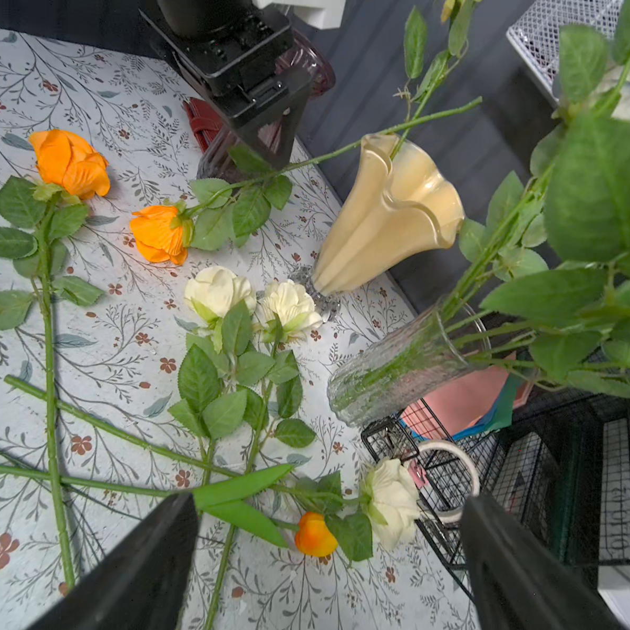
**If the photo were rotated 180 degrees, which side would the orange rose at pixel (72, 165) end up on, left or right?**
Right

**Splitting the photo down the middle, which half would be safe to throw away if the orange rose at pixel (72, 165) is needed, left or right?**
Right

